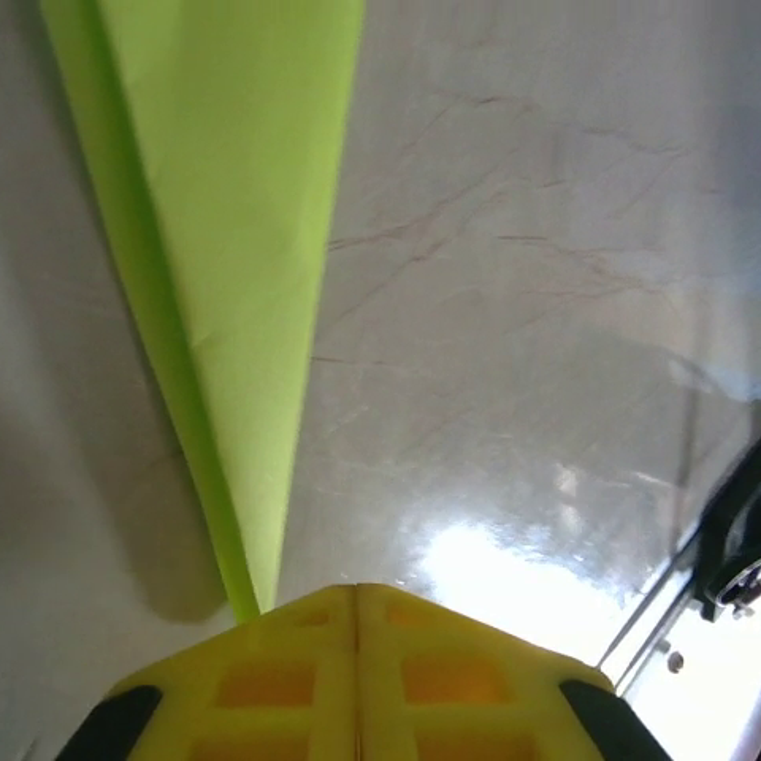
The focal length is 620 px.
Input: In this picture, the lime-green paper sheet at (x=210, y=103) is left of the gripper or right?
Output: left
Input: From the gripper's perspective, how far above or below its aim is the lime-green paper sheet in cm? Number only. Count down as positive.
Output: -7.0
Input: Distance of the lime-green paper sheet from the lens in cm? Number only.
Output: 7.0
